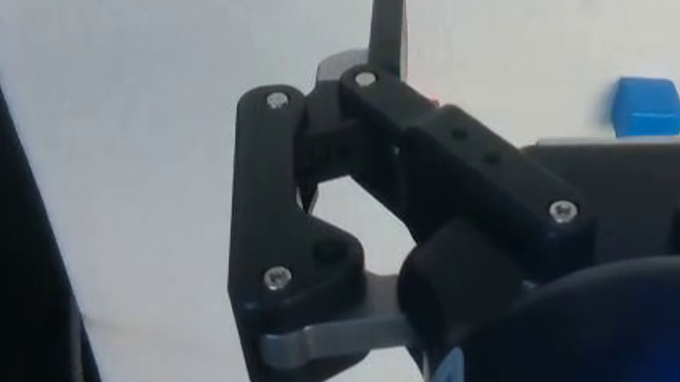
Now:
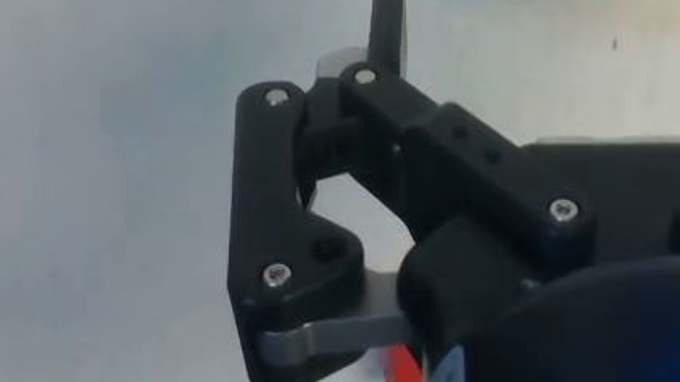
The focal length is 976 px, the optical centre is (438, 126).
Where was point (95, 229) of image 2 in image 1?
out of view
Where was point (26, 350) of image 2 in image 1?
[88, 95]
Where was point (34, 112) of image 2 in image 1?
out of view
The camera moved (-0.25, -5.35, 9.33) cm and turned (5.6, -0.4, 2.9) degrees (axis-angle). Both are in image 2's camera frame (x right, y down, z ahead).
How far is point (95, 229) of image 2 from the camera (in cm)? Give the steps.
Match in image 1: out of view, so can't triangulate
Depth by eye ≈ 39.7 cm
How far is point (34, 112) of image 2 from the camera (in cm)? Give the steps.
Match in image 1: out of view, so can't triangulate
Depth by eye ≈ 36.2 cm
